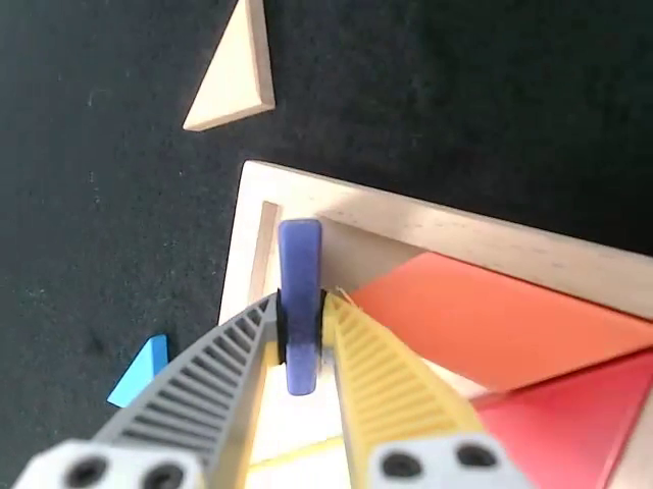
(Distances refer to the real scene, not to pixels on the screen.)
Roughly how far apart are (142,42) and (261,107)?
7.4cm

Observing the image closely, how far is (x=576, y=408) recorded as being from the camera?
0.100 metres

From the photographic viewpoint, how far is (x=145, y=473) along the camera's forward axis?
69 mm

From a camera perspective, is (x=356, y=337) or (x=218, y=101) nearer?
(x=356, y=337)

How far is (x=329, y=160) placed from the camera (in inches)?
5.28

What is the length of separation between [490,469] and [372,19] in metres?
0.108

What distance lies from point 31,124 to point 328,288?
0.644ft

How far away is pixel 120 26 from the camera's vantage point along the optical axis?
190 mm

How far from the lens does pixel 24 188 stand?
25.0cm

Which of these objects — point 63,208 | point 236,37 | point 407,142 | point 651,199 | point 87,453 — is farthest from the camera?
point 63,208

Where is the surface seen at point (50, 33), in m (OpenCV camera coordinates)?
(-0.128, -0.099, 0.224)

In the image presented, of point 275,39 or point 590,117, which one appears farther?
point 275,39

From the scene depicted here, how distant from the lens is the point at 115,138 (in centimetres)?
19.7

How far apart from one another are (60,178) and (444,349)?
199 millimetres

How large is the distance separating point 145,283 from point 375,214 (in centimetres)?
11.2

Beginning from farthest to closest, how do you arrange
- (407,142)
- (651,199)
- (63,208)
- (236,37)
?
1. (63,208)
2. (236,37)
3. (407,142)
4. (651,199)

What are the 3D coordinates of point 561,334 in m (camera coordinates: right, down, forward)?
(0.053, 0.021, 0.101)

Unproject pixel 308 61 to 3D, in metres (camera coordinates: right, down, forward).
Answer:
(-0.002, -0.052, 0.136)

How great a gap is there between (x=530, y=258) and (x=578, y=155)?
0.024 meters

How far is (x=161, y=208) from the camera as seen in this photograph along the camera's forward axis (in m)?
0.182

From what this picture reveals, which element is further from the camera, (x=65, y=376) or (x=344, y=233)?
(x=65, y=376)

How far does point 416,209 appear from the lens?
0.117 m

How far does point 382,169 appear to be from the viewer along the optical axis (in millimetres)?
126
